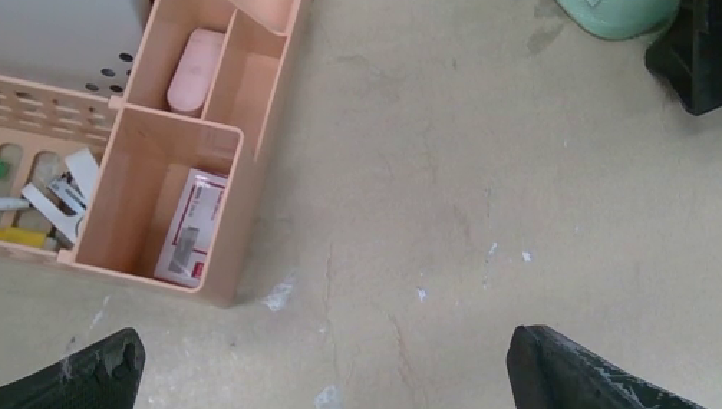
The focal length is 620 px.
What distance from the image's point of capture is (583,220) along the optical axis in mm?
395

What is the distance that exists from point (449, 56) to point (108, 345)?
336 millimetres

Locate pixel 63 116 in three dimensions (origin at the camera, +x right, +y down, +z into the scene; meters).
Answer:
(-0.164, -0.048, 0.344)

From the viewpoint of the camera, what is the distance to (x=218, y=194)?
14.53 inches

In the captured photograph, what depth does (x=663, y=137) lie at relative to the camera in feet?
1.352

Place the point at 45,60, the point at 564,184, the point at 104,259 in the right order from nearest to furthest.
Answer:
the point at 104,259 → the point at 45,60 → the point at 564,184

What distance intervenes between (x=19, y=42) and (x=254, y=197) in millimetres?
155

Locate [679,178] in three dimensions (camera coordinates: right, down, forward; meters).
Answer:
(0.211, -0.017, 0.405)

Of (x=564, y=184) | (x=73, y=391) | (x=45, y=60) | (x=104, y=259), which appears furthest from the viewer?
(x=564, y=184)

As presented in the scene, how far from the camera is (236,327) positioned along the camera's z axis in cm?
36.9

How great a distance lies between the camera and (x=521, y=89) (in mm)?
416

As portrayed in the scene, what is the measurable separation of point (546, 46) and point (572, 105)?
4.5 centimetres

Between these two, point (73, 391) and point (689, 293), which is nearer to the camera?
point (73, 391)

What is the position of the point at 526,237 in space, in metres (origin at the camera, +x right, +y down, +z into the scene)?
(0.105, 0.021, 0.391)

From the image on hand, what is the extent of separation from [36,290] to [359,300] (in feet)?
0.636

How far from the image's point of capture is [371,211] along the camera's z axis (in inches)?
15.37

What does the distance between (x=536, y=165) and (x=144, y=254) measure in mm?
252

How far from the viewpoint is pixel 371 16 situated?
0.424 metres

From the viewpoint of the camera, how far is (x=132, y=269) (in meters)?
0.356

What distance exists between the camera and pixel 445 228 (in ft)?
1.279

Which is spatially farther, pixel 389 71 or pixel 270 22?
pixel 389 71

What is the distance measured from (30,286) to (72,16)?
0.524 feet

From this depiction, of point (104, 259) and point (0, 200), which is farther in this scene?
point (0, 200)
